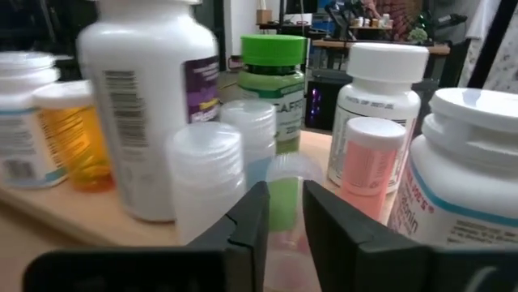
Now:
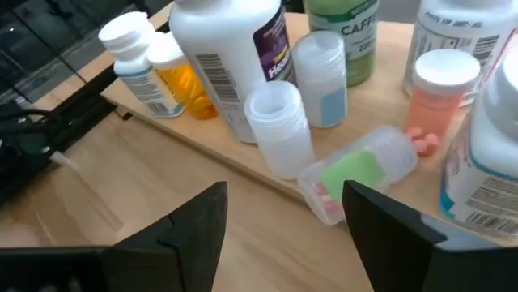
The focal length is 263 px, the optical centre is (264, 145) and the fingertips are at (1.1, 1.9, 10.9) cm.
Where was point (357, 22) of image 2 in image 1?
[285, 102]
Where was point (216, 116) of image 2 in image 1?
[109, 189]
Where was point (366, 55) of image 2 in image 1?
[292, 140]
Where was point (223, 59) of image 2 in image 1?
[140, 81]
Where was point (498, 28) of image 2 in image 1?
[406, 111]
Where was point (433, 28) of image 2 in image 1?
[353, 109]
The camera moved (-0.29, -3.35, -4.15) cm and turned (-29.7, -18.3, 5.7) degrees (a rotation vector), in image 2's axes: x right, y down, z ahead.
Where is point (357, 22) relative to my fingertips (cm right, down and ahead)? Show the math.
Match in image 1: (285, 102)
Lens distortion: small
Corrected for the turn = (285, 102) rotated by (29.7, 18.3, -5.7) degrees = (382, -91)
Disparity in y = -91 - 22 = -113 px
Pixels from centre = -91 - 145 = -236 px
Depth = (focal length × move down - pixels from centre × move ahead) / disparity = (263 × (-3.35) - (-236) × (-4.15)) / (-113) = (-881.05 - 979.4) / (-113) = -1860.45 / (-113) = 16.5 cm
Right of the camera = (x - centre x) × depth / focal length = (357 - 264) × 16.5 / 263 = 5.8 cm
Down from the camera = (y - centre y) × depth / focal length = (22 - 145) × 16.5 / 263 = -7.7 cm
Offset = (right, down, depth) - fingertips = (5.8, -7.7, 16.5) - (1.1, 1.9, 10.9) = (4.7, -9.6, 5.6) cm
Between the fingers? no
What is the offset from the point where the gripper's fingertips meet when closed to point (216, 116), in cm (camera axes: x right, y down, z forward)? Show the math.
Match in image 1: (109, 189)
Lens distortion: small
Corrected for the turn = (109, 189) rotated by (29.7, 18.3, -5.7) degrees = (203, 61)
Disparity in y = 61 - 116 = -55 px
Pixels from centre = 61 - 145 = -84 px
Depth = (focal length × move down - pixels from centre × move ahead) / disparity = (263 × (-3.35) - (-84) × (-4.15)) / (-55) = (-881.05 - 348.6) / (-55) = -1229.65 / (-55) = 22.4 cm
Right of the camera = (x - centre x) × depth / focal length = (216 - 264) × 22.4 / 263 = -4.1 cm
Down from the camera = (y - centre y) × depth / focal length = (116 - 145) × 22.4 / 263 = -2.5 cm
Offset = (right, down, depth) - fingertips = (-4.1, -2.5, 22.4) - (1.1, 1.9, 10.9) = (-5.2, -4.4, 11.5) cm
Between the fingers? no
